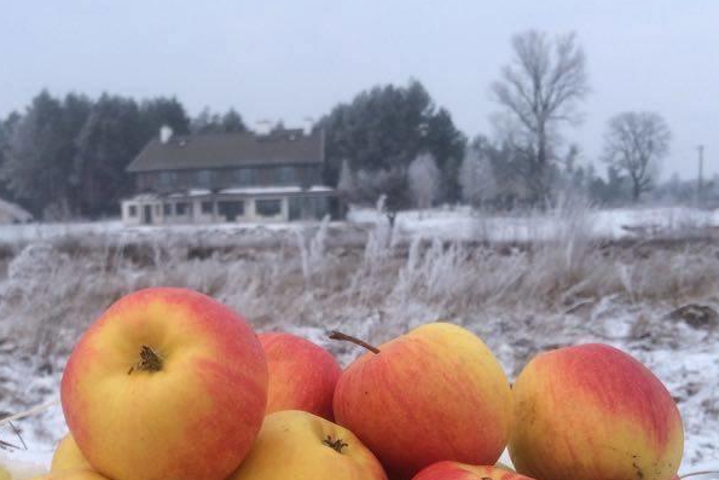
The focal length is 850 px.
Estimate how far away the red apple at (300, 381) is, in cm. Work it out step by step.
Endpoints: (260, 334), (332, 419)
Actual span ≈ 5.6 cm
Span in the image = √((332 - 260)² + (419 - 334)²) = 111 px
Depth = focal length × actual span / span in the image = 850 × 5.6 / 111 = 42.9 cm
